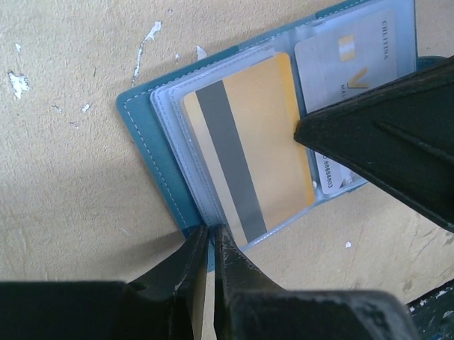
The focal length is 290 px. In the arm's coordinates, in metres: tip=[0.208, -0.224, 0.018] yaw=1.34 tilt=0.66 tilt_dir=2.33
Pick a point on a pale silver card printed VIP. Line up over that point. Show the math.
Pale silver card printed VIP: at (348, 60)
Spot straight below the gripper: (205, 224)
Error right in the image ≈ 0.069 m
Error up in the image ≈ 0.084 m
Image right, in the arm's axes = (cos(yaw), sin(yaw)) = (cos(1.34), sin(1.34)) = (0.229, 0.973)
Image up, in the arm's axes = (-sin(yaw), cos(yaw)) = (-0.973, 0.229)
Move = error right * image right + error up * image up = 0.069 * (0.229, 0.973) + 0.084 * (-0.973, 0.229) = (-0.066, 0.086) m
Goal = tip + move = (0.208, -0.224) + (-0.066, 0.086) = (0.142, -0.138) m
Distance to move = sqrt((-0.066)^2 + 0.086^2) = 0.108 m
Lined up already (within 0.02 m)? 0.108 >= 0.02, so no
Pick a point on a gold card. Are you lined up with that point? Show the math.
Gold card: at (244, 116)
Spot straight below the gripper: (205, 224)
Error right in the image ≈ 0.014 m
Error up in the image ≈ 0.058 m
Image right, in the arm's axes = (cos(yaw), sin(yaw)) = (cos(1.34), sin(1.34)) = (0.229, 0.973)
Image up, in the arm's axes = (-sin(yaw), cos(yaw)) = (-0.973, 0.229)
Move = error right * image right + error up * image up = 0.014 * (0.229, 0.973) + 0.058 * (-0.973, 0.229) = (-0.053, 0.027) m
Goal = tip + move = (0.208, -0.224) + (-0.053, 0.027) = (0.155, -0.197) m
Distance to move = sqrt((-0.053)^2 + 0.027^2) = 0.059 m
Lined up (within 0.02 m)? 0.059 >= 0.02, so no
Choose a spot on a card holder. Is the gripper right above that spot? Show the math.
Card holder: at (151, 107)
Spot straight below the gripper: (205, 224)
Error right in the image ≈ -0.026 m
Error up in the image ≈ 0.061 m
Image right, in the arm's axes = (cos(yaw), sin(yaw)) = (cos(1.34), sin(1.34)) = (0.229, 0.973)
Image up, in the arm's axes = (-sin(yaw), cos(yaw)) = (-0.973, 0.229)
Move = error right * image right + error up * image up = -0.026 * (0.229, 0.973) + 0.061 * (-0.973, 0.229) = (-0.065, -0.011) m
Goal = tip + move = (0.208, -0.224) + (-0.065, -0.011) = (0.143, -0.235) m
Distance to move = sqrt((-0.065)^2 + (-0.011)^2) = 0.066 m
Lined up (within 0.02 m)? 0.066 >= 0.02, so no
